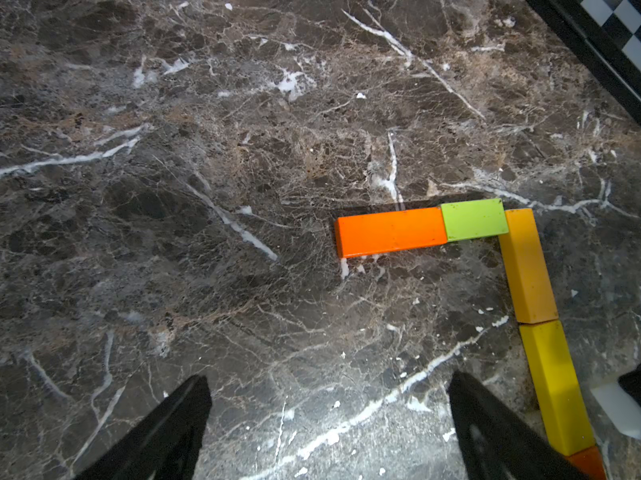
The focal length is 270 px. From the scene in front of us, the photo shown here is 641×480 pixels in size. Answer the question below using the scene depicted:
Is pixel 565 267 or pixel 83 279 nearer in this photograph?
pixel 83 279

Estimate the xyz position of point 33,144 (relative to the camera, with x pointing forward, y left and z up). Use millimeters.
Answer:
(188, 198, 62)

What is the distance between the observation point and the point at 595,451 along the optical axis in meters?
0.208

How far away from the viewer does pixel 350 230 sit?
203mm

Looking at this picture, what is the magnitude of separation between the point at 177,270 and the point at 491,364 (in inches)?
10.00

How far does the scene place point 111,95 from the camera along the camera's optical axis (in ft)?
0.664

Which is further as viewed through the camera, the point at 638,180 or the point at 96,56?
the point at 638,180

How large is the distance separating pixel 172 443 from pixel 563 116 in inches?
15.98

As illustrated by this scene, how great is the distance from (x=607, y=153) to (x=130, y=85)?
1.524 ft

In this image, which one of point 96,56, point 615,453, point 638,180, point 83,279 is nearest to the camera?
point 83,279

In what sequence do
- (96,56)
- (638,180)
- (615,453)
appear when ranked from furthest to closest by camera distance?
(638,180) > (615,453) > (96,56)

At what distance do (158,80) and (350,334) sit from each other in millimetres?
236

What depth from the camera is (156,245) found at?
19.1cm

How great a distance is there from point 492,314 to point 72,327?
0.308 meters

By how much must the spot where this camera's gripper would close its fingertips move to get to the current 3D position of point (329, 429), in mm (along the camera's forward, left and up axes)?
(95, -5, -76)

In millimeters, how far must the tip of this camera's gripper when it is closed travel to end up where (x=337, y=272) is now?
118

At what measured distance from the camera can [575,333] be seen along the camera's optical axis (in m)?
0.240

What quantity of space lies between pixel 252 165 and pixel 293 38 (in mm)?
120

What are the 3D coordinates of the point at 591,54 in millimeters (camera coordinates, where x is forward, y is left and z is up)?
(288, -302, 193)

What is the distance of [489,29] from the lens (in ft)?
0.929

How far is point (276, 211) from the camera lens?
0.210 meters

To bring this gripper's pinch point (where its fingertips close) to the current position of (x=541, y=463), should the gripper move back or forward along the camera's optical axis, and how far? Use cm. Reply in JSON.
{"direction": "back", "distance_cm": 3.8}

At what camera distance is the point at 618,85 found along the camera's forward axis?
0.952 ft

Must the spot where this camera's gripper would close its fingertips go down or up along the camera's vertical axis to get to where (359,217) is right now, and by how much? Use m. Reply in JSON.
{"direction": "up", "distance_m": 0.064}

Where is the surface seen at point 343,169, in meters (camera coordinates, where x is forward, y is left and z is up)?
(0.226, -0.020, 0.056)

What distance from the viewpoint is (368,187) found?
22.8cm
